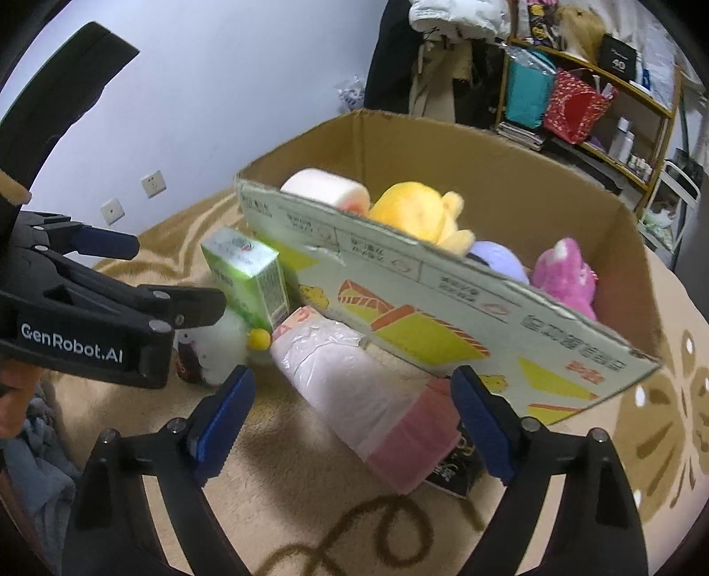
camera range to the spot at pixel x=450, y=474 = 0.118 meters
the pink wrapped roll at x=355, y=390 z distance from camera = 0.142 meters
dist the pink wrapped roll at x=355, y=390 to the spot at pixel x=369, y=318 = 0.044 meters
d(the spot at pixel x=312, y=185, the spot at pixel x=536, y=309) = 0.144 meters
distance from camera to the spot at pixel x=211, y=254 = 0.153 meters
